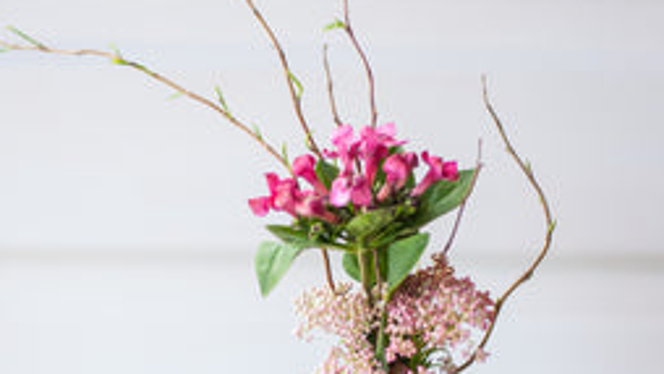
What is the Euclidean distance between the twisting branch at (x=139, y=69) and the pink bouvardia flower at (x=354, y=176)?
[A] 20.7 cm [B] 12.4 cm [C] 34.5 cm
A

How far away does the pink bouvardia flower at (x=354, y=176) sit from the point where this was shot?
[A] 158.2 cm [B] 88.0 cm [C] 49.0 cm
B

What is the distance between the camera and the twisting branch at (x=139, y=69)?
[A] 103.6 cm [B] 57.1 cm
A

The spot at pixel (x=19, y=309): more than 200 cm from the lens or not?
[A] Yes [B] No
B

